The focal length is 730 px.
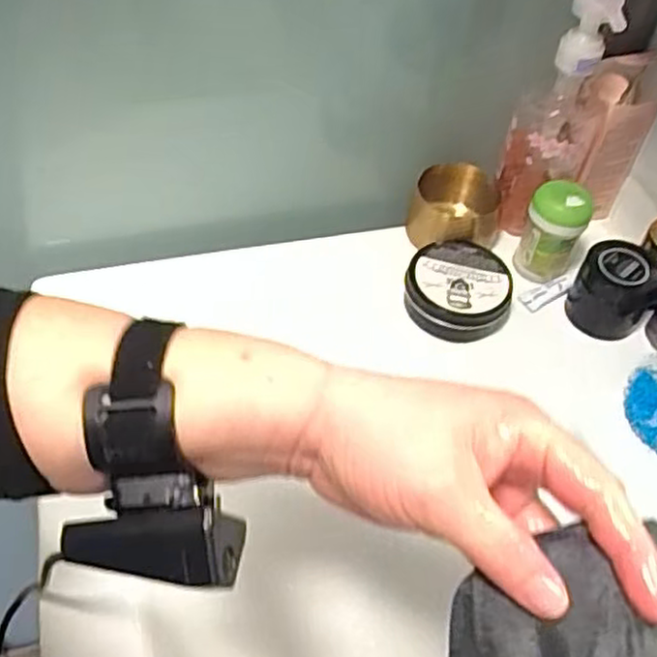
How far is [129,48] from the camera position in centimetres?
126.2

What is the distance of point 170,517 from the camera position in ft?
0.935

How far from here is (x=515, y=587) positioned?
0.832 ft

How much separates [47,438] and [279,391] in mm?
92

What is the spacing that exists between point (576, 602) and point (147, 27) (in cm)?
118.7

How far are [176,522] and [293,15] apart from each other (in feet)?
3.593

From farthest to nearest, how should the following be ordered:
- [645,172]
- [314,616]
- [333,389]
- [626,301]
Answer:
[645,172], [626,301], [314,616], [333,389]

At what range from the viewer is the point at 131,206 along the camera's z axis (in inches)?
35.13

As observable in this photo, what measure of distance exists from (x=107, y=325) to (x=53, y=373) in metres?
0.028

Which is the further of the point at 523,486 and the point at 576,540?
the point at 523,486

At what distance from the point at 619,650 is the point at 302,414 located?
0.438 ft

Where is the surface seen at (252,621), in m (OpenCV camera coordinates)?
(-0.052, 0.199, 0.500)

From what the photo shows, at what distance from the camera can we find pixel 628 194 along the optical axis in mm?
658

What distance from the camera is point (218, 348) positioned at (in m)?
0.287

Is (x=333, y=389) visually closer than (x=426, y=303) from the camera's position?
Yes

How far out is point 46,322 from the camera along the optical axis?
286mm

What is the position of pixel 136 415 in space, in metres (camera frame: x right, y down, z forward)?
(-0.073, 0.033, 0.279)

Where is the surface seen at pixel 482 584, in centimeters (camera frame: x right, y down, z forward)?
(5.7, 9.4, 26.9)

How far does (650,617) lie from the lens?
0.241 m

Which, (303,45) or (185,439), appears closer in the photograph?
(185,439)

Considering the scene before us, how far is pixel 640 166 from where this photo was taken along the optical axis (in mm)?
638

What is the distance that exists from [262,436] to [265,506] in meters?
0.243

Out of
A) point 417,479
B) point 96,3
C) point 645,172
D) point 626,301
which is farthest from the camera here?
point 96,3
